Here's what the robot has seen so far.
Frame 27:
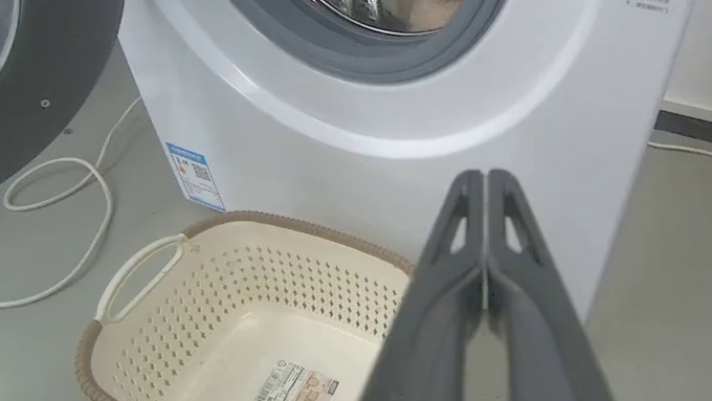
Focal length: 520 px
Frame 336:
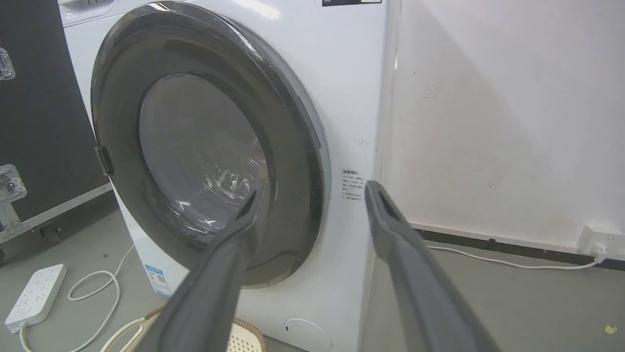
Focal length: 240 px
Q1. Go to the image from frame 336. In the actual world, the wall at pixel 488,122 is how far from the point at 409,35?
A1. About 352 mm

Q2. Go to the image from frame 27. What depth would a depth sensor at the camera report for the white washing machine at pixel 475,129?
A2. About 477 mm

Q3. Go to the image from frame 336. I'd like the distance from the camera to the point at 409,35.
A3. About 701 mm

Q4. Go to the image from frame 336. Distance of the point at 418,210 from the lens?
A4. About 882 mm

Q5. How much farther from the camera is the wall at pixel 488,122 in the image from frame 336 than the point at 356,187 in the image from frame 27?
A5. 94 mm

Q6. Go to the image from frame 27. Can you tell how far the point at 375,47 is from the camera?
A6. About 546 mm

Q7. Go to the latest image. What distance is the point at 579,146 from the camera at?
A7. About 648 mm

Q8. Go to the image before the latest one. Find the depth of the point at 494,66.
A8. About 429 mm

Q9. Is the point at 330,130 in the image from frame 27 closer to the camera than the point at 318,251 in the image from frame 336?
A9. No

